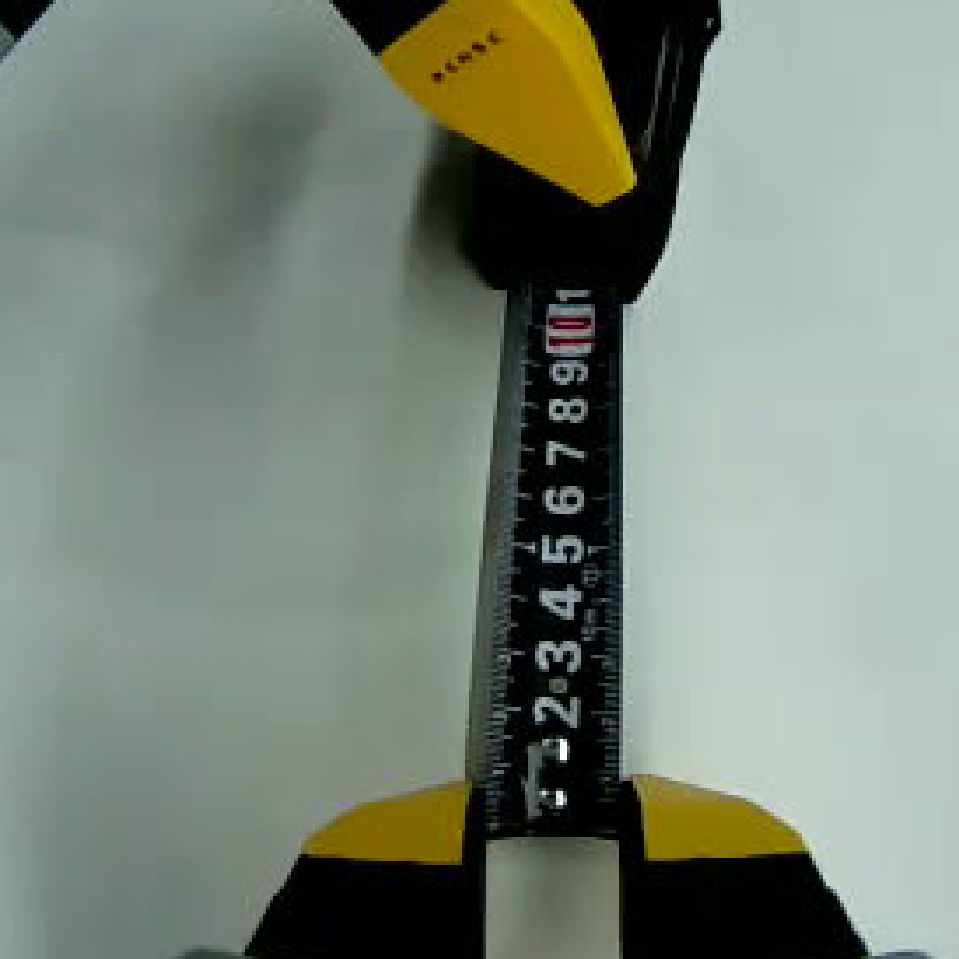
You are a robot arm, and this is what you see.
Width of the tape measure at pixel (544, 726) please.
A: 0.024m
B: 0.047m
A
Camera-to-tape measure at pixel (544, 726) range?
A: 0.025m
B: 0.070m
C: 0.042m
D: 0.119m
D
